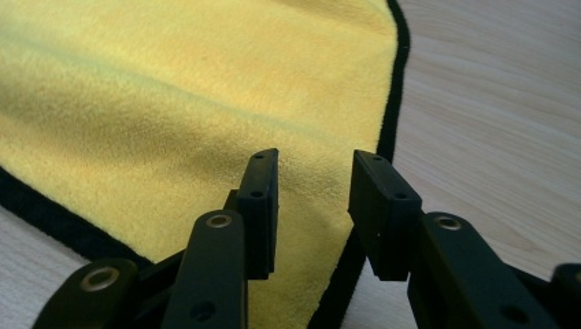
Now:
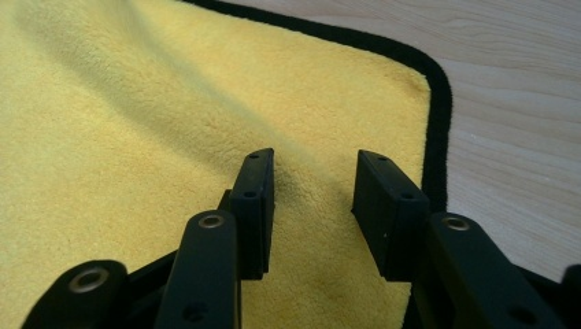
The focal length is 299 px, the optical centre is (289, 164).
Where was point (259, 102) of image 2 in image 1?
[254, 49]
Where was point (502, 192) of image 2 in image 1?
[438, 120]
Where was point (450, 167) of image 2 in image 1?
[401, 102]
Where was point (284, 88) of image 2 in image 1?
[274, 41]
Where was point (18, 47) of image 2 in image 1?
out of view
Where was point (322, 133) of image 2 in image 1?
[306, 75]
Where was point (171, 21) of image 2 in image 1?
out of view
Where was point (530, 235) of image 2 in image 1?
[456, 146]
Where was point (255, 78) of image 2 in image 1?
[250, 32]
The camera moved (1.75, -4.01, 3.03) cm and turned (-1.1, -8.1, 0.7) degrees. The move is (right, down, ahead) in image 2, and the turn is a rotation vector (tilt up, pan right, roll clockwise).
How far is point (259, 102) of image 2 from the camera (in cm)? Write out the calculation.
Match in image 1: (254, 49)
Lens distortion: small
Without the rotation = (254, 49) rotated by (1.1, 8.1, -0.7) degrees = (295, 43)
Shift in y = 43 - 102 = -59 px
Pixels from centre = 43 - 164 = -121 px
Depth = (focal length · move down - pixels from centre · move ahead) / shift = (299 · (-4.01) - (-121) · 3.03) / (-59) = (-1198.99 - (-366.63)) / (-59) = -832.36 / (-59) = 14.1 cm
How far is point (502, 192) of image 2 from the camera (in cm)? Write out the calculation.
Match in image 1: (438, 120)
Lens distortion: small
Without the rotation = (438, 120) rotated by (1.1, 8.1, -0.7) degrees = (495, 108)
Shift in y = 108 - 192 = -84 px
Pixels from centre = 108 - 164 = -56 px
Depth = (focal length · move down - pixels from centre · move ahead) / shift = (299 · (-4.01) - (-56) · 3.03) / (-84) = (-1198.99 - (-169.68)) / (-84) = -1029.31 / (-84) = 12.3 cm
